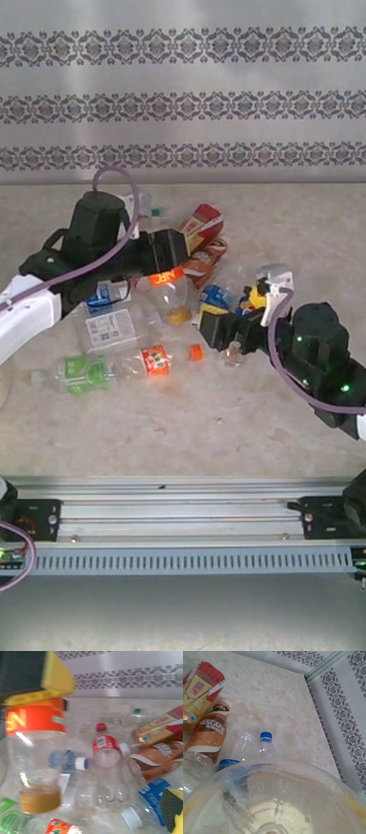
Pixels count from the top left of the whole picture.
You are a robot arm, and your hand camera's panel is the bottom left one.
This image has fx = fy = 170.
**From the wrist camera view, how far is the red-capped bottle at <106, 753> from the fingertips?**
Around 27.6cm to the red-capped bottle at <106, 753>.

